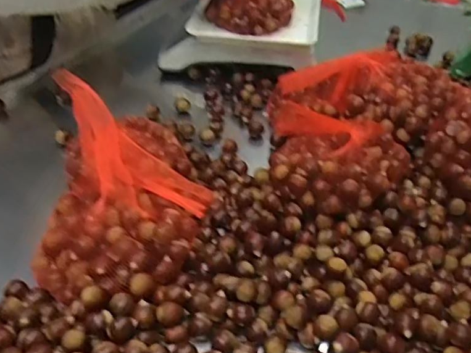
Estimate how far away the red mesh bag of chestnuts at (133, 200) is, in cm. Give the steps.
Edges: (64, 68), (64, 303)
True size ≈ 25.1 cm
Apparent size = 303 - 68 = 235 px
Focal length ≈ 480 px
Distance from the camera = focal length × true size / apparent size = 480 × 25.1 / 235 = 51.3 cm
